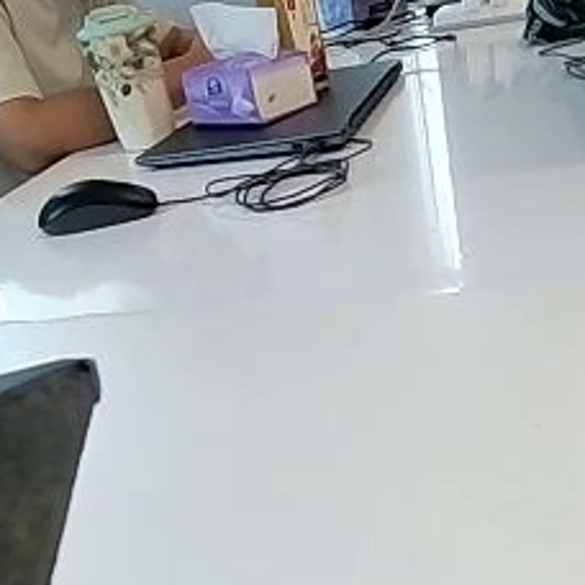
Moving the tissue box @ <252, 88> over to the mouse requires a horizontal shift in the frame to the left.
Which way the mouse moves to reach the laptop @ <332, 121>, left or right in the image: right.
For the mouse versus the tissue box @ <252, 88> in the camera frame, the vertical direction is down.
